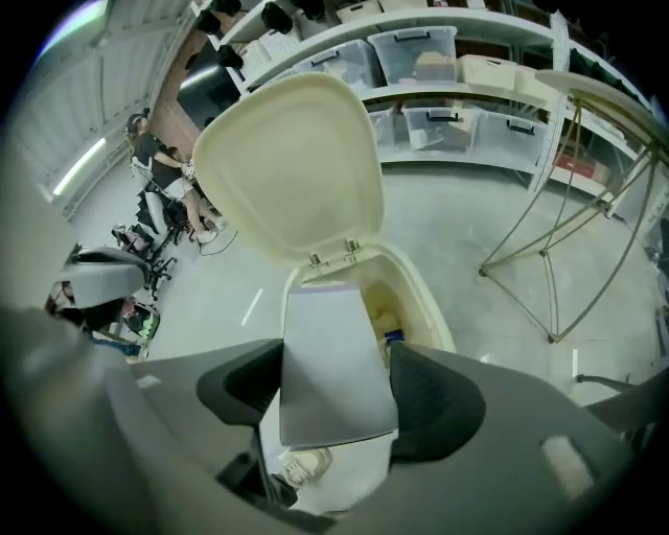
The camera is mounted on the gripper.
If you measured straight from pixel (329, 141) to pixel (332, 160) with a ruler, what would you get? 2.0 cm.
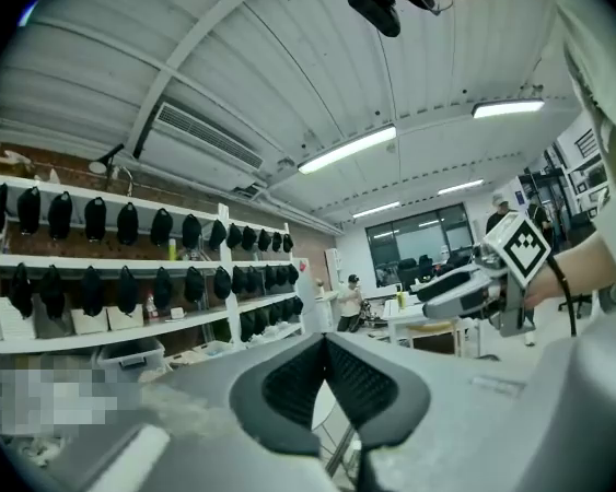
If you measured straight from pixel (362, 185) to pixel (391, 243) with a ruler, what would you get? 213.3 cm.
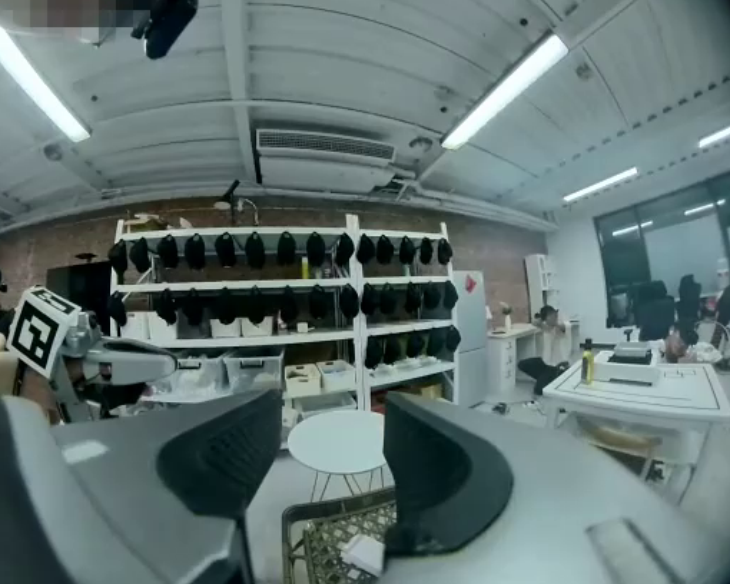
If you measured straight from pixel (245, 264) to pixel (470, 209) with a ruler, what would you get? 294.7 cm.
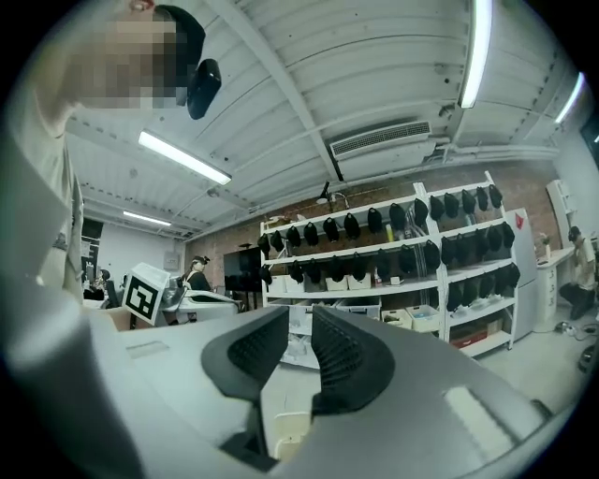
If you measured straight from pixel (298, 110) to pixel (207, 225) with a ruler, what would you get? 432.9 cm.
